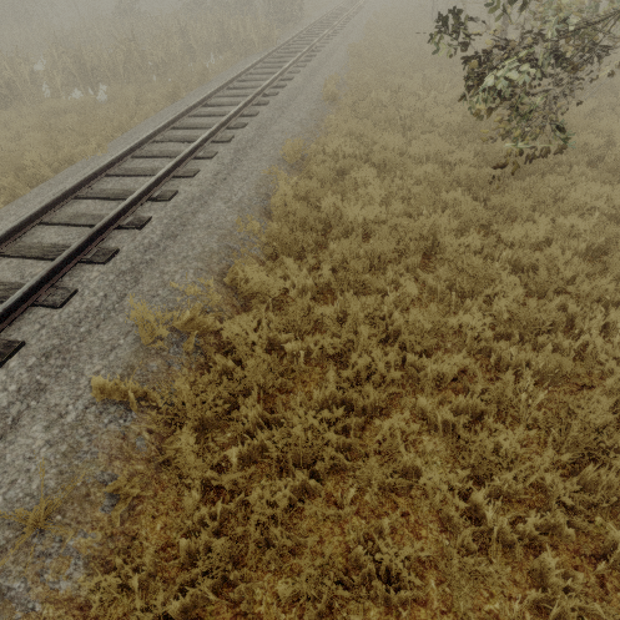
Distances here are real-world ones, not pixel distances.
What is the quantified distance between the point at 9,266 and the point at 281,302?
4168 mm

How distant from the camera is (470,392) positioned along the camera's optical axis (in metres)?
4.06

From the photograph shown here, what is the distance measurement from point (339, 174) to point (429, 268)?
3977mm

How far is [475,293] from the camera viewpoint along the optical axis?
5696mm

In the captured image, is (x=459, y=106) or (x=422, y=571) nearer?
(x=422, y=571)

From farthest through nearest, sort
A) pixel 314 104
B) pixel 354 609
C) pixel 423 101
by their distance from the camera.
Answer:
1. pixel 314 104
2. pixel 423 101
3. pixel 354 609

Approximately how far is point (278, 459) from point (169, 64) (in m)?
19.5

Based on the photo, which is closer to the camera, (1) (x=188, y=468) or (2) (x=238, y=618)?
(2) (x=238, y=618)

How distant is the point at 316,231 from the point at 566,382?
4317 millimetres

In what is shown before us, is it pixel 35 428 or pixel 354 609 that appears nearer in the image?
pixel 354 609

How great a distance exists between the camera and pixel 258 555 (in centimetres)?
337

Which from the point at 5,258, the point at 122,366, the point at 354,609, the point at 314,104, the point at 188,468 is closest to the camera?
the point at 354,609

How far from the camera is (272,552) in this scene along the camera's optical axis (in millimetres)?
3107

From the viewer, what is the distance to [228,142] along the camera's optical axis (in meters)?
9.87

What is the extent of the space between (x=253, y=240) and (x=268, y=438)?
3.92 metres

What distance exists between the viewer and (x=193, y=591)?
2.96 m

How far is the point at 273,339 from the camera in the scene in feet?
17.1

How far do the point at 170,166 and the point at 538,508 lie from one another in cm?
828

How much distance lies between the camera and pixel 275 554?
124 inches

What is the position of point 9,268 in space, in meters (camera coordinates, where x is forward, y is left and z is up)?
(6.12, 4.52, 0.60)

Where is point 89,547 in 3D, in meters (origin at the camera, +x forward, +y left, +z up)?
(3.33, 1.91, -2.06)

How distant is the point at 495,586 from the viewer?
304cm
